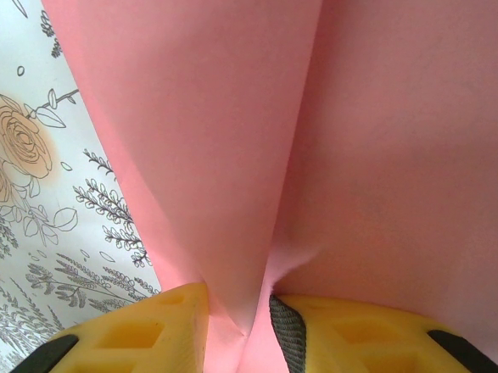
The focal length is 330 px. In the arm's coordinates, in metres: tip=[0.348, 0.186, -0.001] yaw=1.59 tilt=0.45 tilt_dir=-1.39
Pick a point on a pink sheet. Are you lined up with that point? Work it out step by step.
Pink sheet: pixel (190, 59)
Spot straight below the gripper: (252, 295)
Error right in the picture ~ -0.013 m
Error up in the picture ~ 0.064 m
Picture right, in the arm's axes = (cos(yaw), sin(yaw)) = (cos(1.59), sin(1.59)) = (-0.019, 1.000)
Picture up, in the arm's axes = (-sin(yaw), cos(yaw)) = (-1.000, -0.019)
Move = error right * picture right + error up * picture up = -0.013 * (-0.019, 1.000) + 0.064 * (-1.000, -0.019) = (-0.064, -0.014) m
Goal = tip + move = (0.348, 0.186) + (-0.064, -0.014) = (0.284, 0.172) m
Distance to move = sqrt((-0.064)**2 + (-0.014)**2) = 0.066 m
Lined up (within 0.02 m)? 0.066 >= 0.02, so no
